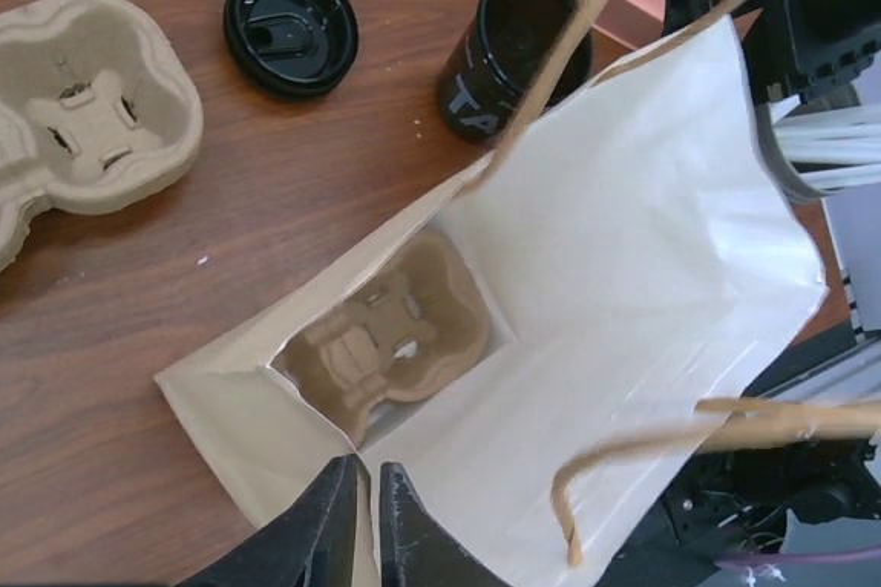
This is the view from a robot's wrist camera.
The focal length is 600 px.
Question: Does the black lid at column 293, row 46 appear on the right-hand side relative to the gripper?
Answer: No.

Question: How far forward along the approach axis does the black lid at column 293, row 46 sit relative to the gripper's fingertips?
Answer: 14.1 inches.

